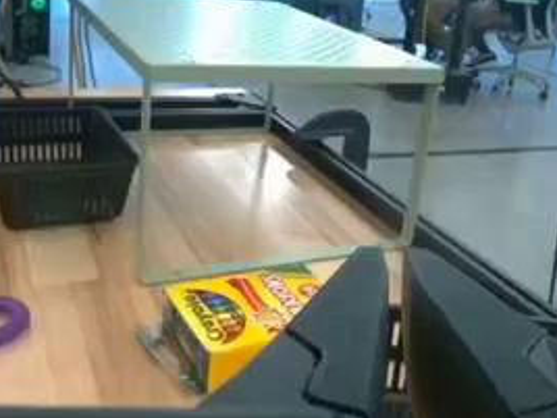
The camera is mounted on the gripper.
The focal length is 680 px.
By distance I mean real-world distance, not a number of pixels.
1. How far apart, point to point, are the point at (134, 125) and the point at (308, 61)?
0.340 meters.
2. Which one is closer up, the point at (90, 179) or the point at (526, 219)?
The point at (90, 179).
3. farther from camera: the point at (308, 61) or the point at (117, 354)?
The point at (308, 61).
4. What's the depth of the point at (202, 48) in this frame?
0.474 meters.
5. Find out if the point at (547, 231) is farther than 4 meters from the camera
No.
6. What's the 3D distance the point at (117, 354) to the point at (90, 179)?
0.181 meters.
